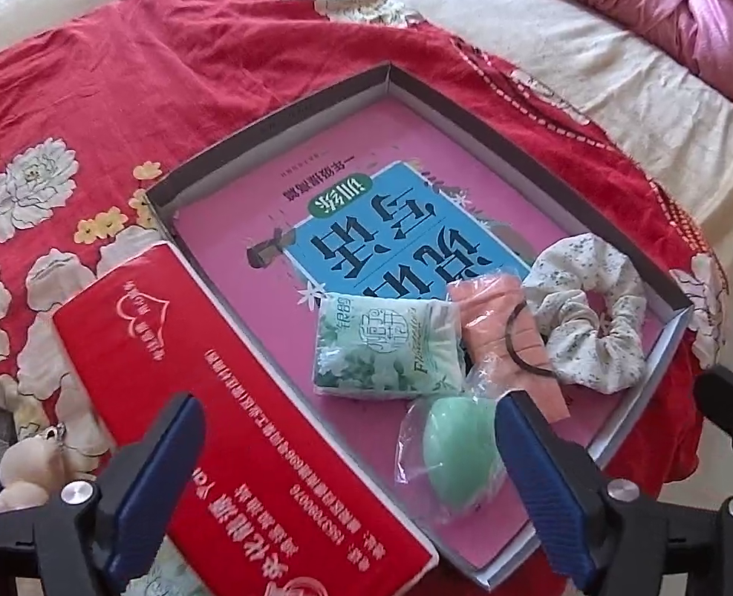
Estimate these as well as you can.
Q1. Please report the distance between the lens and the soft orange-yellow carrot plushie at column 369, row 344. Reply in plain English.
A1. I can't see the soft orange-yellow carrot plushie here.

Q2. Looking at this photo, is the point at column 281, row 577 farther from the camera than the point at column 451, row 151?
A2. no

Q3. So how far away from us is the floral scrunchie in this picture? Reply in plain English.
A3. Depth: 24.7 centimeters.

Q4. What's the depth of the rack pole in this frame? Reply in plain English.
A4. I can't spot any rack pole.

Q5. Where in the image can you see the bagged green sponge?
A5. column 462, row 447

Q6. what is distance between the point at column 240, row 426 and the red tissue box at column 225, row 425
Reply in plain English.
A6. They're about 0.6 centimeters apart.

